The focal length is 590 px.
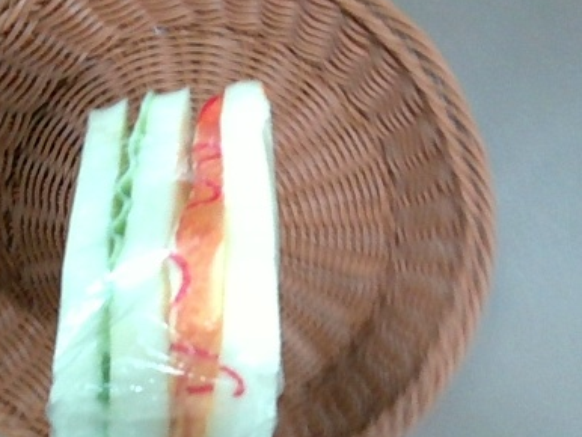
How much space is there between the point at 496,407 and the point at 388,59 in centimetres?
22.5

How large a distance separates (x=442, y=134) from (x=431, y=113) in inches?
0.44

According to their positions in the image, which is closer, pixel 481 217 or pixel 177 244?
pixel 177 244

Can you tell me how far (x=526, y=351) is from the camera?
36.0 centimetres

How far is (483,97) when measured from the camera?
1.098ft

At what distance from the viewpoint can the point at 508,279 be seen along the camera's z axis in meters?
0.352

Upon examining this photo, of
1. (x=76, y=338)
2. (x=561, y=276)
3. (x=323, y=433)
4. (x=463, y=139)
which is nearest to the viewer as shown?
(x=76, y=338)

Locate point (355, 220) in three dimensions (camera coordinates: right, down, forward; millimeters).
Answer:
(35, 2, 329)

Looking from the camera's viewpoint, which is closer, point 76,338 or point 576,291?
point 76,338

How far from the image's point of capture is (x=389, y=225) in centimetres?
32.9

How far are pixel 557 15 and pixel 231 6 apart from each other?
0.177 m

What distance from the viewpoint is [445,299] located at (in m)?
0.300

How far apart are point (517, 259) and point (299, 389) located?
14.9 centimetres

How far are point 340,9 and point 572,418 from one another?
0.283m

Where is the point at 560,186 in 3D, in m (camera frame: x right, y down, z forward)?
(0.153, -0.018, 0.344)

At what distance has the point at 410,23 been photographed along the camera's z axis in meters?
0.273

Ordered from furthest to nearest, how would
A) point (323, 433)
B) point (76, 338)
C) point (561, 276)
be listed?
point (561, 276) → point (323, 433) → point (76, 338)

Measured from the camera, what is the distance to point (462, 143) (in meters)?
0.284

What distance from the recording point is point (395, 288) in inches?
12.95

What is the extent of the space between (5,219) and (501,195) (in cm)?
28.4

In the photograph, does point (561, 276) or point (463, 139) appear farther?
point (561, 276)

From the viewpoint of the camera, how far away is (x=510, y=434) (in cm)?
36.8

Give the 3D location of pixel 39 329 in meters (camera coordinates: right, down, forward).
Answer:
(-0.147, 0.065, 0.331)
